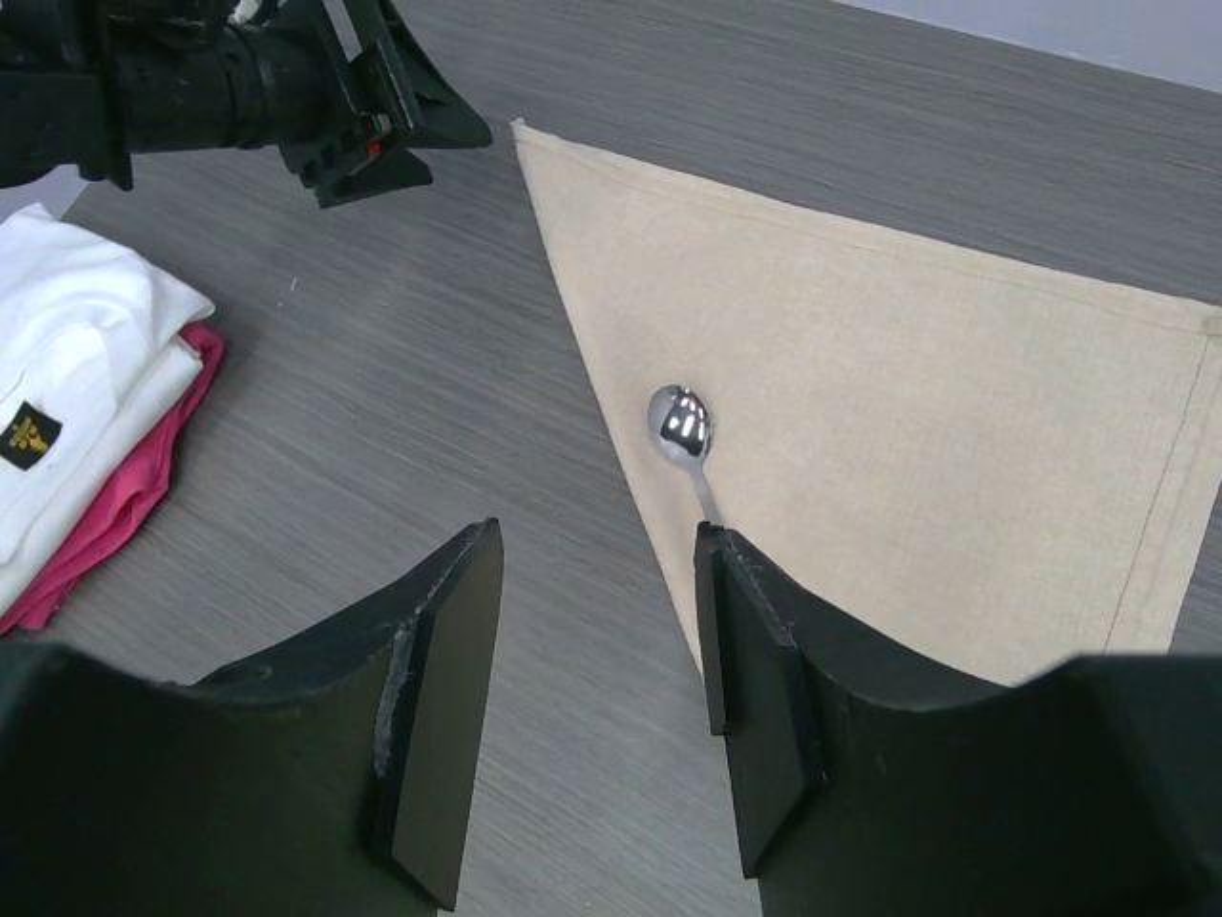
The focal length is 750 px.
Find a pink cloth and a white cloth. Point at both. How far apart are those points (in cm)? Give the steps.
Pink cloth: at (128, 495), depth ~ 47.4 cm
White cloth: at (90, 314), depth ~ 49.6 cm
Gap across the image ~ 12.7 cm
Depth gap = 49.6 - 47.4 = 2.2 cm
Straight-line distance = sqrt(gap across the image**2 + depth gap**2) = sqrt(12.7**2 + 2.2**2) = 12.9 cm
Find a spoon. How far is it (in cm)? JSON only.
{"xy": [680, 425], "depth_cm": 42.9}
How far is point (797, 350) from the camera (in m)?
0.452
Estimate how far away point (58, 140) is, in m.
0.298
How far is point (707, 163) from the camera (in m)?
0.512
